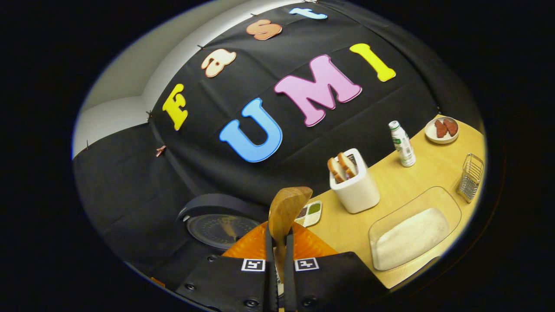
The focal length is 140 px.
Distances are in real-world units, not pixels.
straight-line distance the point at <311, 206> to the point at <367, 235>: 32.8 centimeters
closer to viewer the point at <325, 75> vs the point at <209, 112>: the point at <325, 75>
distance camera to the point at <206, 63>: 61.3 centimeters
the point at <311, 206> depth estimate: 59.6 centimeters
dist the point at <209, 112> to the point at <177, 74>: 58.9 centimeters
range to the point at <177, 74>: 66.7 centimeters
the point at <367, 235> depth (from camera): 28.4 centimeters
